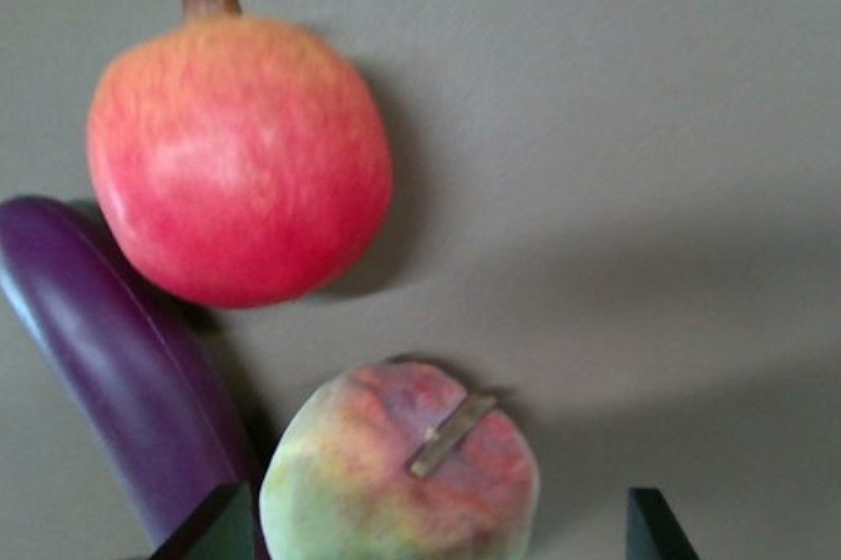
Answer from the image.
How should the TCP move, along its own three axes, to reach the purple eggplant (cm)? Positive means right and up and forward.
[-10.1, 3.6, 3.2]
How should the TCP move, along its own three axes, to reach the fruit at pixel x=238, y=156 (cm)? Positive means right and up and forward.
[-4.7, 8.7, -0.6]
